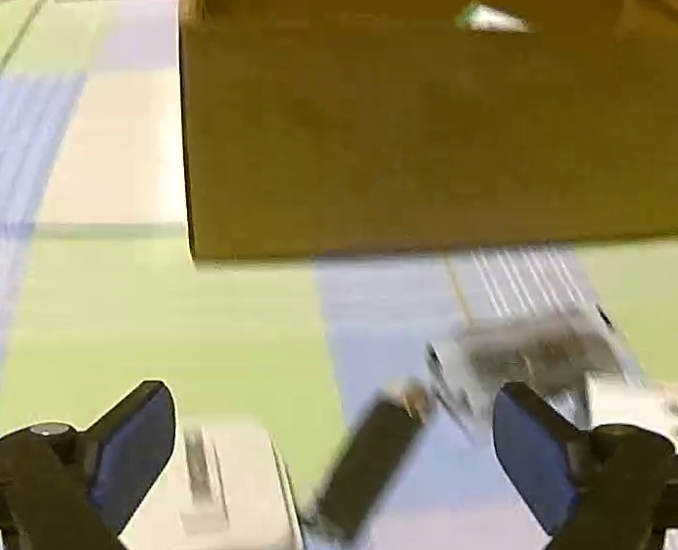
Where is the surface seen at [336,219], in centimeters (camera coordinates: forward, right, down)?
(35.5, -0.1, -2.7)

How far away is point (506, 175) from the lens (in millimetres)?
352

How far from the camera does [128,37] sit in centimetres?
53.8

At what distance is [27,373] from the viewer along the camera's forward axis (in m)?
0.301

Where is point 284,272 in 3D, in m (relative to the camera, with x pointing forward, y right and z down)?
(0.366, -0.027, -0.001)

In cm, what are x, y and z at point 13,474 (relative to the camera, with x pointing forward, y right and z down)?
(8.7, -4.2, 2.7)

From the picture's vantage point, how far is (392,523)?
0.870ft

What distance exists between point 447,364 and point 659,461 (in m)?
0.217

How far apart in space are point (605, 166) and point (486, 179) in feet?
0.217

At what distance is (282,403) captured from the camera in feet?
1.004

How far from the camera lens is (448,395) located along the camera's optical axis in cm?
30.6

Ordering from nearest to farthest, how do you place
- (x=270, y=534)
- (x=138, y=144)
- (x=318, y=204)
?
(x=270, y=534), (x=318, y=204), (x=138, y=144)

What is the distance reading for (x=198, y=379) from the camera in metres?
0.311

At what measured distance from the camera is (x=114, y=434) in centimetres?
11.2

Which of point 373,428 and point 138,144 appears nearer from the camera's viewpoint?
point 373,428

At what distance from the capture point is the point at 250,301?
1.143ft

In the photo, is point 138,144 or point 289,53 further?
point 138,144

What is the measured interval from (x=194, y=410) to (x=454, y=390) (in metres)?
0.108

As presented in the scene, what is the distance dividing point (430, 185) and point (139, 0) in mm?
379

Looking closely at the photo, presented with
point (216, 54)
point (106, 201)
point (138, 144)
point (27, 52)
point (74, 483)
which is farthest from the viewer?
point (27, 52)

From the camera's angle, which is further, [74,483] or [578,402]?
[578,402]

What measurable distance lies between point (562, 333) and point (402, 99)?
12.5cm

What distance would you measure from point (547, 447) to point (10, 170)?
0.384m
